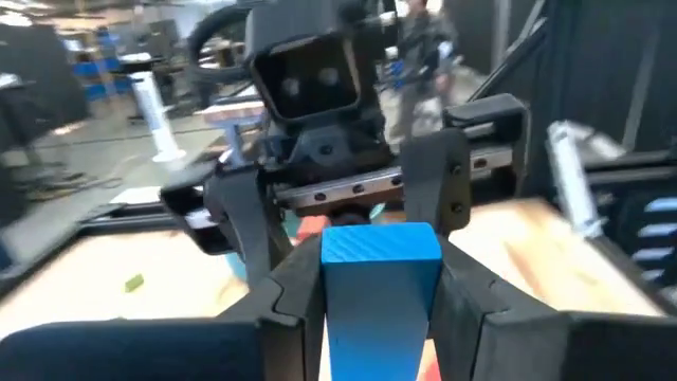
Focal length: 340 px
spatial distance the blue block at (378, 291) to the surface at (257, 265) = 6.8 cm.
depth to the blue block at (378, 291) = 8.6 cm.
additional distance the surface at (600, 118) beyond the surface at (148, 245) = 196.1 cm.
estimated depth of the surface at (501, 272) = 37.2 cm.
farther from camera (the surface at (542, 161) vs the surface at (267, 46)) = The surface at (542, 161).
